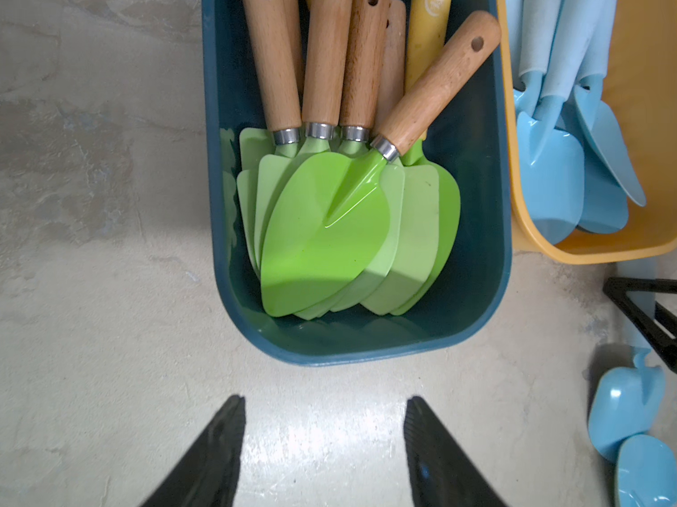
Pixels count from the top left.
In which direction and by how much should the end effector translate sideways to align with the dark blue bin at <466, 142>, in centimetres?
9.0 to the right

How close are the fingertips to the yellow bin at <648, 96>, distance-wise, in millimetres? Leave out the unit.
321

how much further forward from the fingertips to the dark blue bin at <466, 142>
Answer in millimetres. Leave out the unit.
141

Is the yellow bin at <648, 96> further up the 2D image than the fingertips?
yes

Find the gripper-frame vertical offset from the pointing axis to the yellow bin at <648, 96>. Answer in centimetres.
7.7 up

